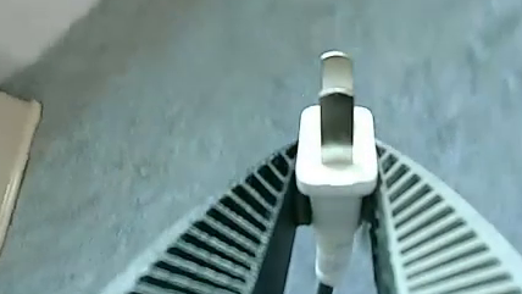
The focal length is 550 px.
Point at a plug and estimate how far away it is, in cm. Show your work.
Position in the image: (336, 153)
Edge pixels: (295, 168), (377, 168)
Span in pixels = 377 - 295 = 82 px
Physical span ≈ 1.7 cm
Distance from the camera = focal length · physical span / span in pixels = 550 · 1.7 / 82 = 11.4 cm
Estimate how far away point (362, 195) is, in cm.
11.3
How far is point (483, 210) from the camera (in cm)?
19.9
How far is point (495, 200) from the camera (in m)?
0.20
